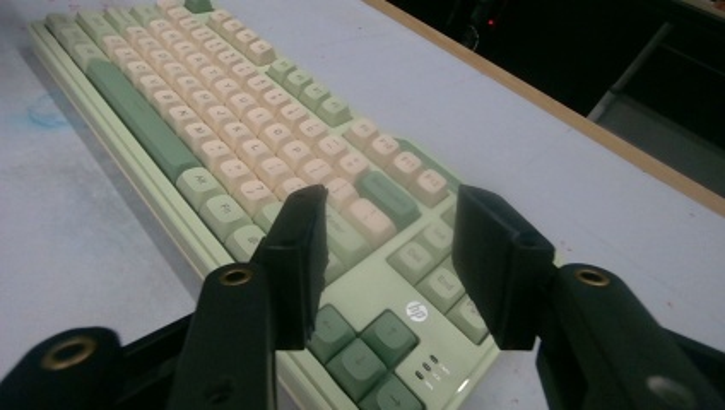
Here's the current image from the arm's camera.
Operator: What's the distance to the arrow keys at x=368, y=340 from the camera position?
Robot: 15.3 cm.
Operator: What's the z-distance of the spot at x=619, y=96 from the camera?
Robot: 139.2 cm.
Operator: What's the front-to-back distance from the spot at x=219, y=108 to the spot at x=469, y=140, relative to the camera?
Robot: 10.1 cm.
